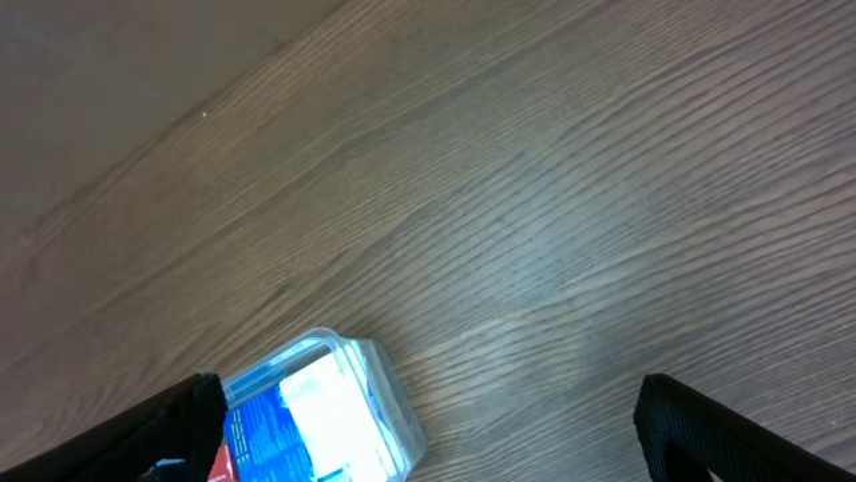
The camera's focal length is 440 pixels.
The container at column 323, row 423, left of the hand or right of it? left
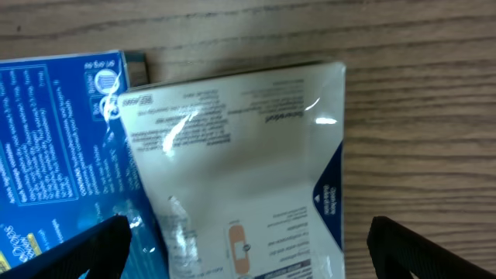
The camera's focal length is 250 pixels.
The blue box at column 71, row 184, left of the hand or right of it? left
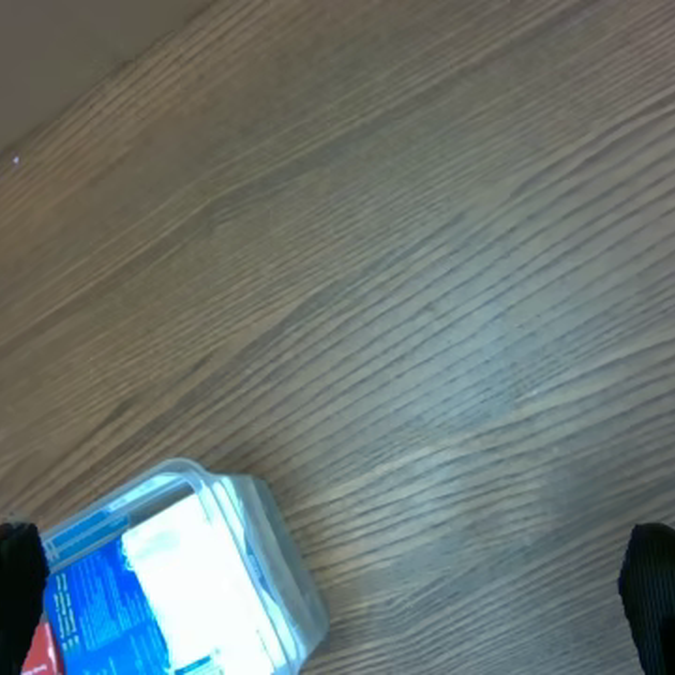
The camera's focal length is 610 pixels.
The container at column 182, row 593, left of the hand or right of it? left
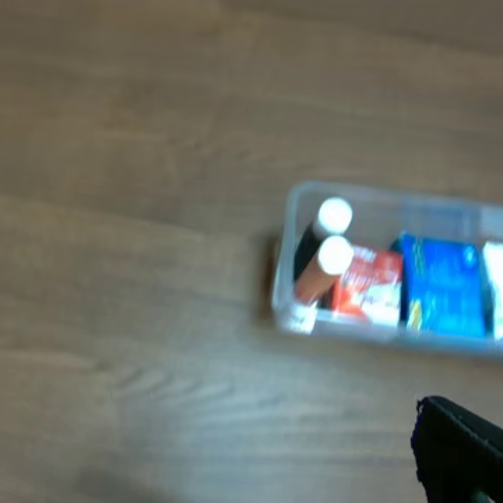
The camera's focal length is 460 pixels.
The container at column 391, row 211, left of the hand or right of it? right
